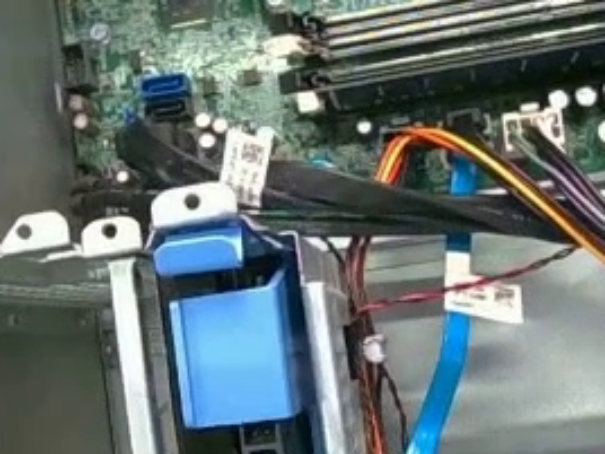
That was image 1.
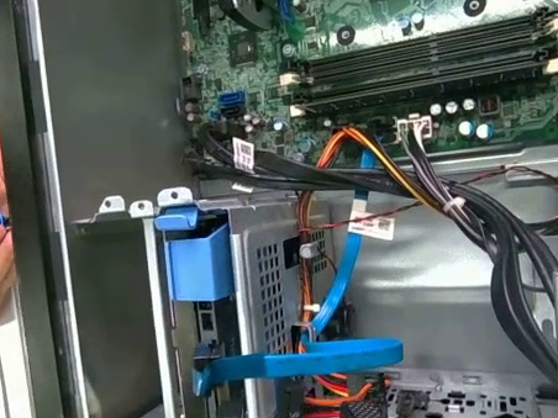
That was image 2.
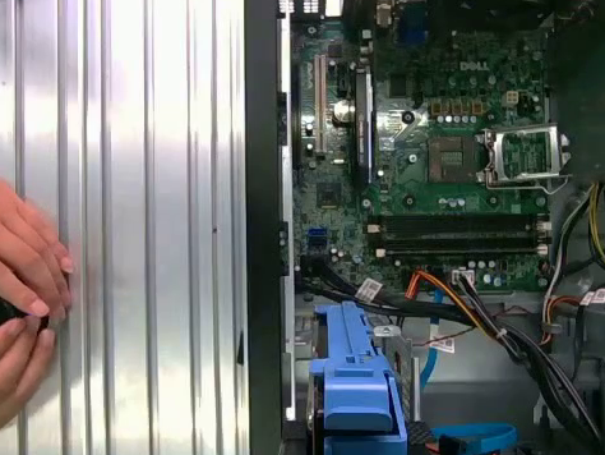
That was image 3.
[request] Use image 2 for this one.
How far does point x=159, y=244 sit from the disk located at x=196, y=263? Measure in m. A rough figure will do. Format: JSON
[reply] {"answer_m": 0.02}
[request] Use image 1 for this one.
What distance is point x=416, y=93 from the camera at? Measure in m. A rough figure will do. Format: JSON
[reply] {"answer_m": 0.30}
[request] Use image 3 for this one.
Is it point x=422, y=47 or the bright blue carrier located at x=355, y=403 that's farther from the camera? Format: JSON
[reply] {"answer": "point x=422, y=47"}
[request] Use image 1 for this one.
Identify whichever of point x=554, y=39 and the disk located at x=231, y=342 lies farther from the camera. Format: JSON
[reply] {"answer": "point x=554, y=39"}
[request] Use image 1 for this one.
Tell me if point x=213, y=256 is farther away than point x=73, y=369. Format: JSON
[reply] {"answer": false}
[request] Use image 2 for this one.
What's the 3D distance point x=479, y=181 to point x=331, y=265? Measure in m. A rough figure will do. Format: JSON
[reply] {"answer_m": 0.10}
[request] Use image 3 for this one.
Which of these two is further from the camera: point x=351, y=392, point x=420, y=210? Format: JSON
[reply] {"answer": "point x=420, y=210"}
